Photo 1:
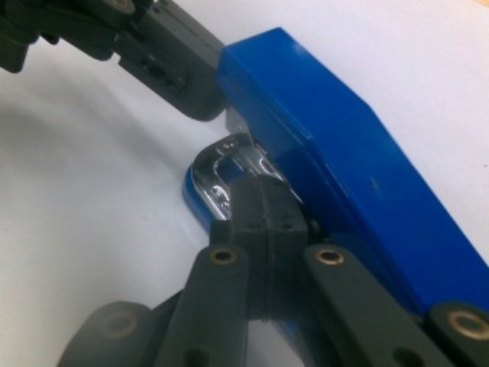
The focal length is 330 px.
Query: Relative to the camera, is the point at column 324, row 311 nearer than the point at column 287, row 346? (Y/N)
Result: Y
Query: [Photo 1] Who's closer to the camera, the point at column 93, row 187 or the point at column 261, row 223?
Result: It's the point at column 261, row 223.
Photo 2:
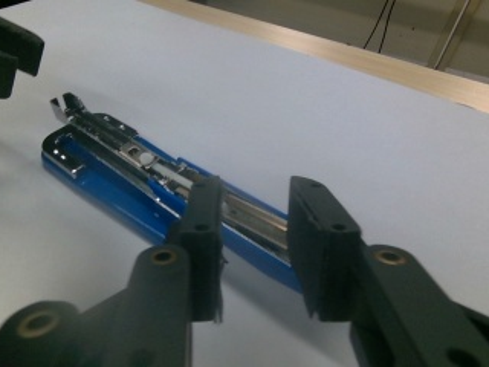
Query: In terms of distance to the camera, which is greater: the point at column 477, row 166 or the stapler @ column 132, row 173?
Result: That's the point at column 477, row 166.
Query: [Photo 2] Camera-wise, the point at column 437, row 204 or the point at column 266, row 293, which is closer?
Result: The point at column 266, row 293 is closest.
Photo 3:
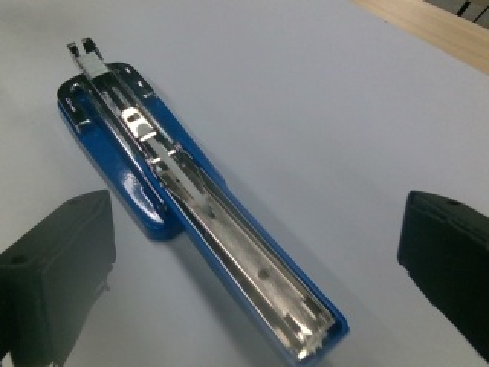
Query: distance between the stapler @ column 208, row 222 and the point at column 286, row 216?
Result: It's about 2.2 inches.
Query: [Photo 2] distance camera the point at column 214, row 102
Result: Approximately 11.1 inches.
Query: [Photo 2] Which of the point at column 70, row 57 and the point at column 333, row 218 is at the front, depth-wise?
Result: The closer one is the point at column 333, row 218.
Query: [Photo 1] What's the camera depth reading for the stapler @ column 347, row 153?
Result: It's about 3.3 inches away.
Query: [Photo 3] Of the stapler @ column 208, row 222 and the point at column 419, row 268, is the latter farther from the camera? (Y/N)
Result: N
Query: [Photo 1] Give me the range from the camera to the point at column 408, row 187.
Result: It's roughly 3.3 inches from the lens.
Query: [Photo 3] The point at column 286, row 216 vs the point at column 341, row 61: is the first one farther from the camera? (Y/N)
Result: N
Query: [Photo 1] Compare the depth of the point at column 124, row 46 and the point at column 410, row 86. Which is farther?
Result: My answer is the point at column 410, row 86.
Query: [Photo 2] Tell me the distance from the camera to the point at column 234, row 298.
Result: Depth: 6.4 inches.
